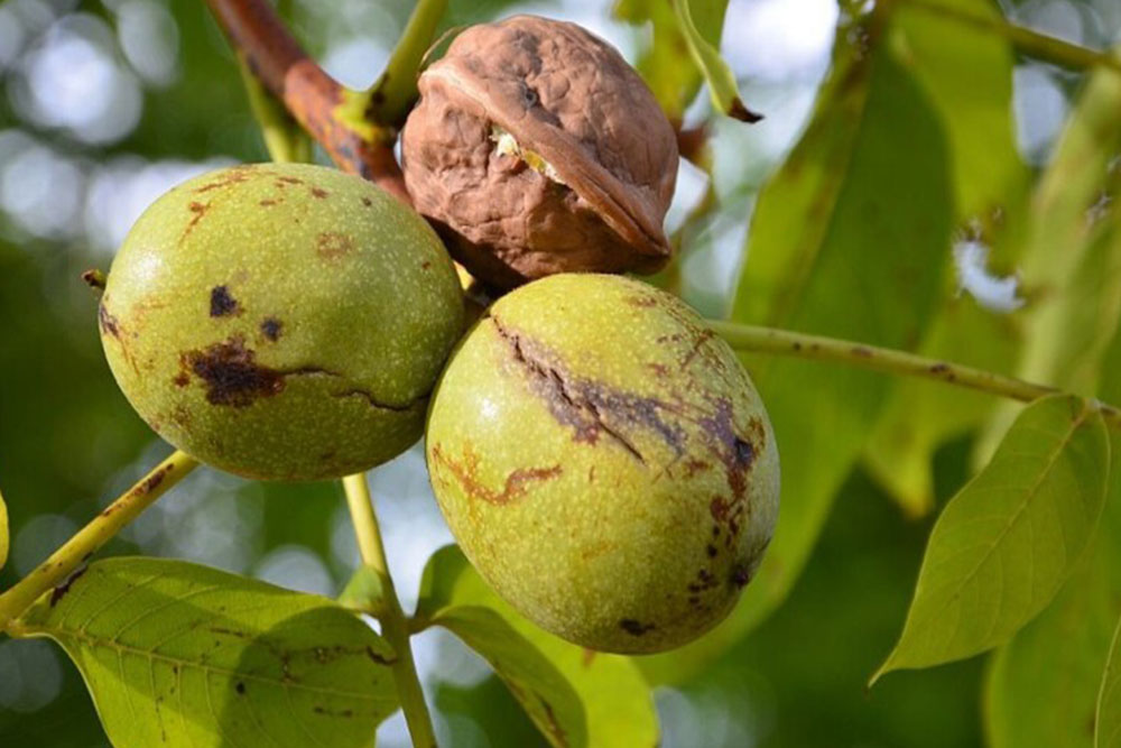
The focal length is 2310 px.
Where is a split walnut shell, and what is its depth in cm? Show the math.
Location: (540, 155)
Edges: (431, 67), (668, 256)
Size in pixels = √((668 − 431)² + (256 − 67)²) = 303 px
Physical size ≈ 4.0 cm
Depth = focal length × physical size / size in pixels = 2310 × 4.0 / 303 = 30.5 cm
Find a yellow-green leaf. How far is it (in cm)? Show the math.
Location: (835, 286)
Edges: (678, 679), (891, 51)
Size in pixels = √((891 − 678)² + (679 − 51)²) = 663 px
Physical size ≈ 11.7 cm
Depth = focal length × physical size / size in pixels = 2310 × 11.7 / 663 = 40.8 cm
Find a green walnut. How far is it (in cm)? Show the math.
Location: (604, 462)
Edges: (513, 294), (698, 634)
Size in pixels = √((698 − 513)² + (634 − 294)²) = 387 px
Physical size ≈ 4.6 cm
Depth = focal length × physical size / size in pixels = 2310 × 4.6 / 387 = 27.5 cm
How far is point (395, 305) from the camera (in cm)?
28.4
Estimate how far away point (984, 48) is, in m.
0.429
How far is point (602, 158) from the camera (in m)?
0.300
